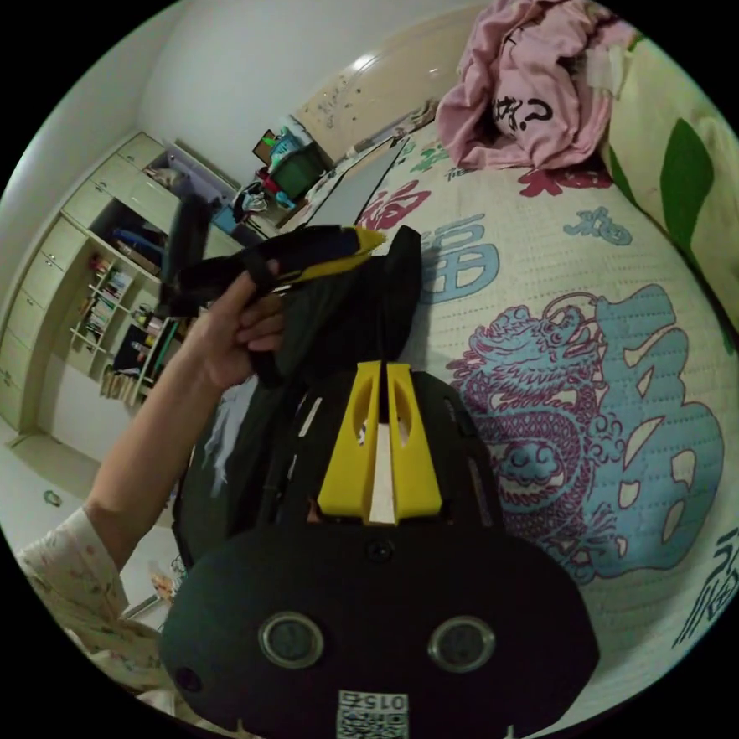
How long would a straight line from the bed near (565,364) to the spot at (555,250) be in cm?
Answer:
Approximately 11.1cm
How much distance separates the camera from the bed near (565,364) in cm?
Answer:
Approximately 11.8cm
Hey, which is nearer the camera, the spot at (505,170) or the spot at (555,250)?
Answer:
The spot at (555,250)
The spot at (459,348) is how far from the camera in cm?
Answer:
Approximately 17.7cm
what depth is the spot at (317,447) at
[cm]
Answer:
Approximately 7.5cm
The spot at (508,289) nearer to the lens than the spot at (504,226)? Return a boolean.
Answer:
True
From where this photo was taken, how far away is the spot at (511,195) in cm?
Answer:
Approximately 21.3cm
